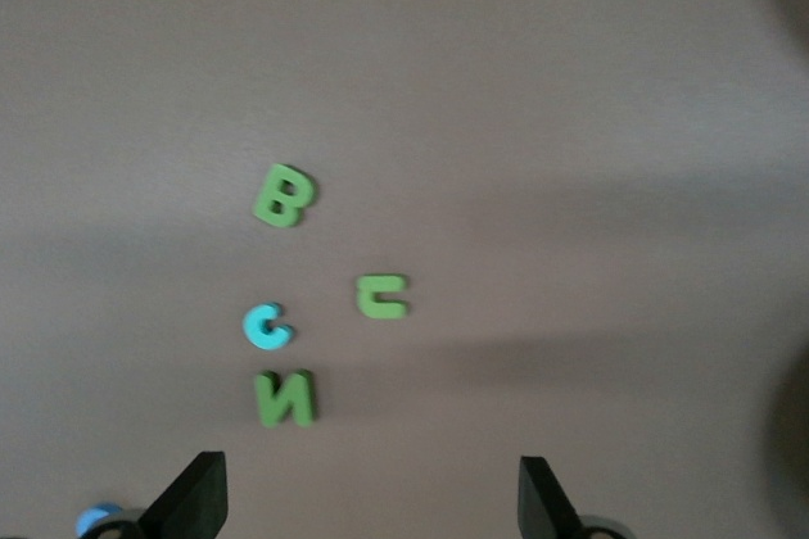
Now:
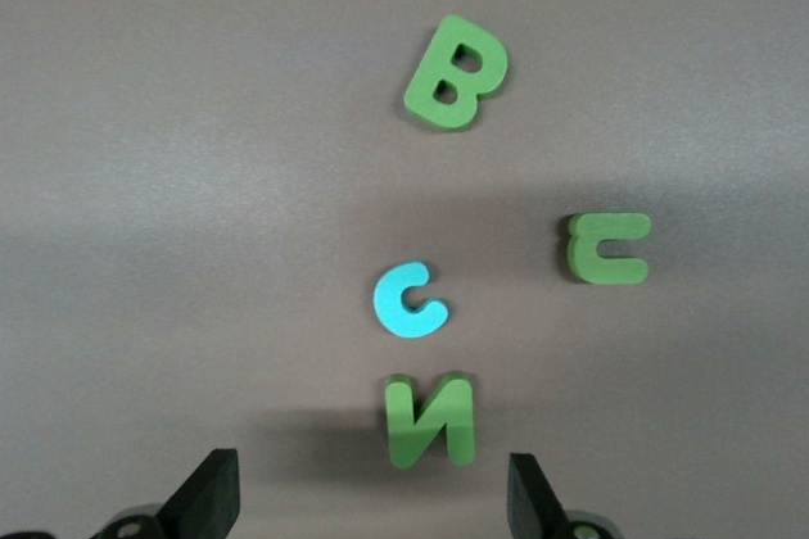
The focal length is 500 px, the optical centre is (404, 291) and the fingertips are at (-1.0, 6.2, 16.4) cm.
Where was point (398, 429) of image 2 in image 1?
[264, 404]
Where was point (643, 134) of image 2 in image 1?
[395, 229]
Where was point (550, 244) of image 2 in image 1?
[349, 293]
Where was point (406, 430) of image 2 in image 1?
[269, 405]
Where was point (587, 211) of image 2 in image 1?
[366, 274]
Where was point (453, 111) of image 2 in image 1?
[282, 217]
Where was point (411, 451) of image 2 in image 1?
[273, 417]
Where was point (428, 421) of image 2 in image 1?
[282, 400]
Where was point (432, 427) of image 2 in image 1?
[285, 403]
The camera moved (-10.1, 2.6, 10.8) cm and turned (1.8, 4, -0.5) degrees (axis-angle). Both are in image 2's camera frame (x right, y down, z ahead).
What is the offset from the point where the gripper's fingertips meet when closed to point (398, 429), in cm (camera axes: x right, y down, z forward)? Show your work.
In image 1: (264, 404)
Lens distortion: small
With the camera's turn undone = (264, 404) rotated by (-1.8, -4, 0.5) degrees = (223, 422)
Disparity in x = 223 − 398 = -175 px
Pixels from centre = 223 − 404 = -181 px
Depth = (focal length × move right − pixels from centre × move ahead) ÷ disparity = (500 × (-10.1) − (-181) × 10.8) ÷ (-175) = (-5050 − (-1954.8)) ÷ (-175) = -3095.2 ÷ (-175) = 17.7 cm
Right of the camera = (x − centre x) × depth ÷ focal length = (398 − 404) × 17.7 ÷ 500 = -0.2 cm
Down from the camera = (y − centre y) × depth ÷ focal length = (429 − 291) × 17.7 ÷ 500 = 4.9 cm
Offset = (right, down, depth) − fingertips = (-0.2, 4.9, 17.7) − (-1.0, 6.2, 16.4) = (0.8, -1.3, 1.3) cm
Is that point where the fingertips would close? maybe
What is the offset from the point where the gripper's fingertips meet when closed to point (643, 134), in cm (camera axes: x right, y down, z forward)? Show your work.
In image 1: (395, 229)
Lens distortion: small
With the camera's turn undone = (395, 229) rotated by (-1.8, -4, 0.5) degrees = (361, 244)
Disparity in x = 361 − 643 = -282 px
Pixels from centre = 361 − 404 = -43 px
Depth = (focal length × move right − pixels from centre × move ahead) ÷ disparity = (500 × (-10.1) − (-43) × 10.8) ÷ (-282) = (-5050 − (-464.4)) ÷ (-282) = -4585.6 ÷ (-282) = 16.3 cm
Right of the camera = (x − centre x) × depth ÷ focal length = (643 − 404) × 16.3 ÷ 500 = 7.8 cm
Down from the camera = (y − centre y) × depth ÷ focal length = (134 − 291) × 16.3 ÷ 500 = -5.1 cm
Offset = (right, down, depth) − fingertips = (7.8, -5.1, 16.3) − (-1.0, 6.2, 16.4) = (8.8, -11.3, -0.1) cm
Is that point where the fingertips would close? no
